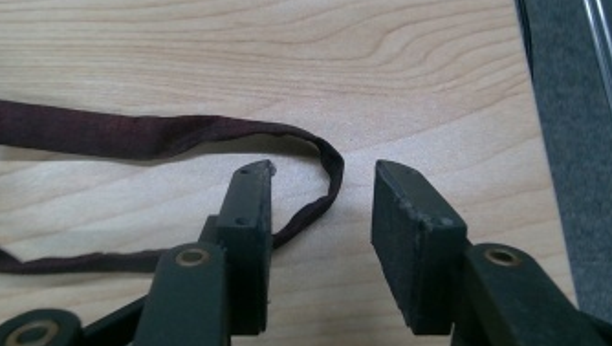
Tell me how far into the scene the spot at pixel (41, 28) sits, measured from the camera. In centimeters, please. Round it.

about 14 centimetres

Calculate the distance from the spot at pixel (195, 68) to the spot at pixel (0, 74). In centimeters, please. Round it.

about 7 centimetres

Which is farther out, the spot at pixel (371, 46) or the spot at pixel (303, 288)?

the spot at pixel (371, 46)

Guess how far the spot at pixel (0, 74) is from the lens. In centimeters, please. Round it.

about 13 centimetres

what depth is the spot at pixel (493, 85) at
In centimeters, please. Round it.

about 14 centimetres

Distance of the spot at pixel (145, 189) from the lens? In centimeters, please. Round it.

about 13 centimetres

